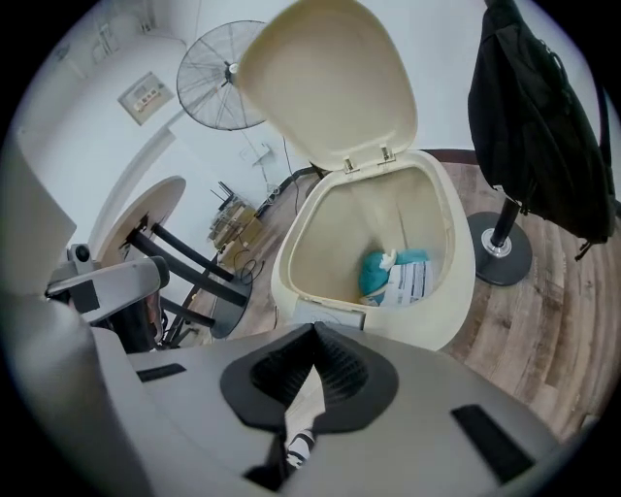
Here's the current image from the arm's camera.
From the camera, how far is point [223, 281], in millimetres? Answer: Around 1342 millimetres
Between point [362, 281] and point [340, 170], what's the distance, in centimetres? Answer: Around 30.5 centimetres
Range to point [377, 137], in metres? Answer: Around 0.192 metres
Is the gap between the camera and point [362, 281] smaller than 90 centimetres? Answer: Yes
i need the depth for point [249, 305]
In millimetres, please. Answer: Around 913 millimetres
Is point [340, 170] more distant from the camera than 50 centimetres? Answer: No
